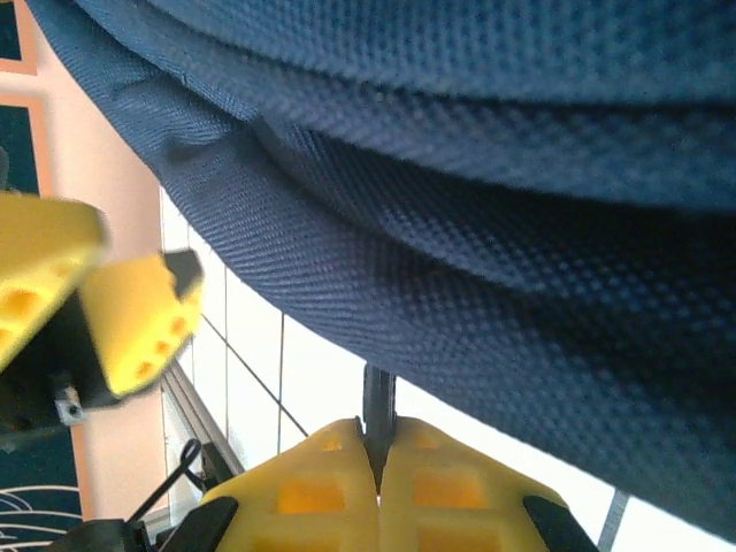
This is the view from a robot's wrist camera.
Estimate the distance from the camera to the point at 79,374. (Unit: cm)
18.5 centimeters
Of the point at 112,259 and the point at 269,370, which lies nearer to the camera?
the point at 269,370
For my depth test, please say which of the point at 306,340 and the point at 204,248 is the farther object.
the point at 204,248
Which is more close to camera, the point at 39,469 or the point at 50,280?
the point at 50,280
